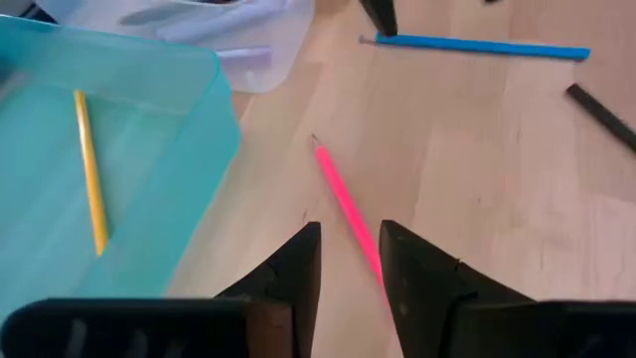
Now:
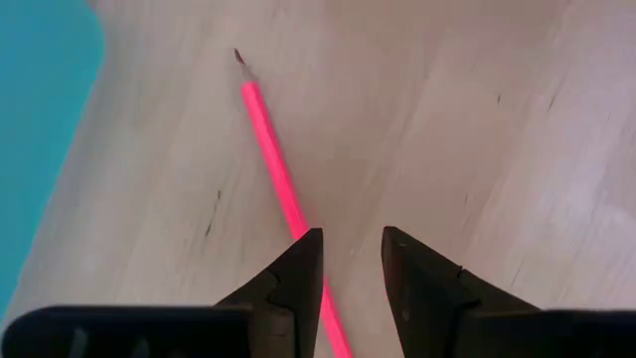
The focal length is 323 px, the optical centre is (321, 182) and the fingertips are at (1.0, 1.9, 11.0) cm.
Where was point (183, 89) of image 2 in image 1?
[283, 158]
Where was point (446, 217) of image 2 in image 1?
[467, 217]
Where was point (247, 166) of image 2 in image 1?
[323, 196]
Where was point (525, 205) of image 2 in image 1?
[526, 201]
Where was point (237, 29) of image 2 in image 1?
[313, 125]
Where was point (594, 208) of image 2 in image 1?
[584, 197]
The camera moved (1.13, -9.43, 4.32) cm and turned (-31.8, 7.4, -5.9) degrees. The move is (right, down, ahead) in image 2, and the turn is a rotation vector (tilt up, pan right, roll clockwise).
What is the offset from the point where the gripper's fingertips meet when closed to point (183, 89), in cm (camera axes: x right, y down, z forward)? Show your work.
In image 1: (283, 158)
Lens distortion: small
Corrected for the turn = (283, 158) rotated by (31.8, -7.4, 5.9) degrees = (239, -65)
Shift in y = -65 - 89 = -154 px
Pixels from centre = -65 - 182 = -247 px
Depth = (focal length * move down - pixels from centre * move ahead) / shift = (323 * (-9.43) - (-247) * 4.32) / (-154) = (-3045.89 - (-1067.04)) / (-154) = -1978.85 / (-154) = 12.8 cm
Right of the camera = (x - centre x) * depth / focal length = (183 - 321) * 12.8 / 323 = -5.5 cm
Down from the camera = (y - centre y) * depth / focal length = (89 - 182) * 12.8 / 323 = -3.7 cm
From the fingertips = (right, down, depth) - fingertips = (-5.5, -3.7, 12.8) - (1.0, 1.9, 11.0) = (-6.5, -5.6, 1.8) cm
Between the fingers? no
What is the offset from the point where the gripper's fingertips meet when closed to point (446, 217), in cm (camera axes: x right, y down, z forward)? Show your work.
In image 1: (467, 217)
Lens distortion: small
Corrected for the turn = (467, 217) rotated by (31.8, -7.4, 5.9) degrees = (434, 45)
Shift in y = 45 - 217 = -172 px
Pixels from centre = 45 - 182 = -137 px
Depth = (focal length * move down - pixels from centre * move ahead) / shift = (323 * (-9.43) - (-137) * 4.32) / (-172) = (-3045.89 - (-591.84)) / (-172) = -2454.05 / (-172) = 14.3 cm
Right of the camera = (x - centre x) * depth / focal length = (446 - 321) * 14.3 / 323 = 5.5 cm
Down from the camera = (y - centre y) * depth / focal length = (217 - 182) * 14.3 / 323 = 1.5 cm
From the fingertips = (right, down, depth) - fingertips = (5.5, 1.5, 14.3) - (1.0, 1.9, 11.0) = (4.5, -0.4, 3.3) cm
Between the fingers? no
